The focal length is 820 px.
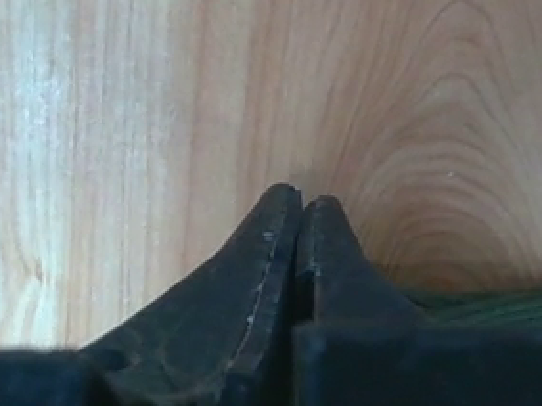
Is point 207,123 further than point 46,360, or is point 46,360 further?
point 207,123

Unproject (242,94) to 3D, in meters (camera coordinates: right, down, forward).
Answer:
(-0.005, -0.020, 0.149)

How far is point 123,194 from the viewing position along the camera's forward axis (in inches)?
6.20

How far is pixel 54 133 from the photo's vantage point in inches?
6.02

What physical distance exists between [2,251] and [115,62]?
0.146ft

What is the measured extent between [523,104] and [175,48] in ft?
0.21

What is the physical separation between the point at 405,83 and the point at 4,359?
0.392ft

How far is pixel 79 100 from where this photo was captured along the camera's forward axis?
150 millimetres

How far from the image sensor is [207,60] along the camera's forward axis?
0.15 metres

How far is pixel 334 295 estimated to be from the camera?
0.310 feet

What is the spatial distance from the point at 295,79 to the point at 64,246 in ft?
0.18

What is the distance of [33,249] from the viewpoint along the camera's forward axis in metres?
0.16

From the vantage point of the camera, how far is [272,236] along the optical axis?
120mm

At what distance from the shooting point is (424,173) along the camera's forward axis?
0.505ft

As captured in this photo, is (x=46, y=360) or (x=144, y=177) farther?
(x=144, y=177)

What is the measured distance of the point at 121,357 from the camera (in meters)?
0.08

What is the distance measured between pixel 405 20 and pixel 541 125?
0.108 ft

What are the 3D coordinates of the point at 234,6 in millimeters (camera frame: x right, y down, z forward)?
(-6, -34, 142)

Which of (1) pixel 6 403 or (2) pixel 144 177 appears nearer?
(1) pixel 6 403

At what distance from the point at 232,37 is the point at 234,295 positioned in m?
0.06

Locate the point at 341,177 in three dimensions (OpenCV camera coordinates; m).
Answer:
(0.014, -0.005, 0.155)
